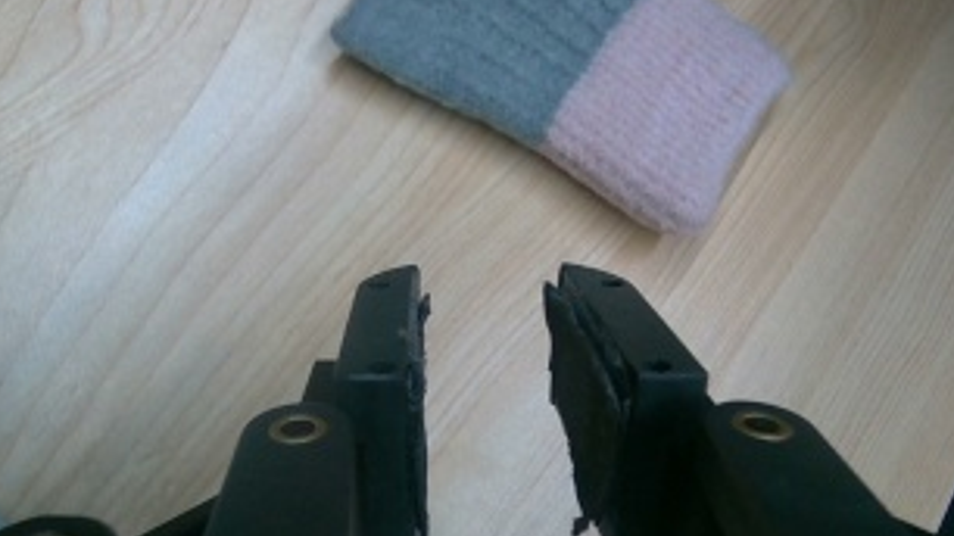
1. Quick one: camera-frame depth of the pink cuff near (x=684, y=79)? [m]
0.207 meters.
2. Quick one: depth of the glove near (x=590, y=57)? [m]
0.203 meters.
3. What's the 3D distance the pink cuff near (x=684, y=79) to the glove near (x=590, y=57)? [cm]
3.0 centimeters.
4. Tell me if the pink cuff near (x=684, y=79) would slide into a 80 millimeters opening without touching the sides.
Yep.
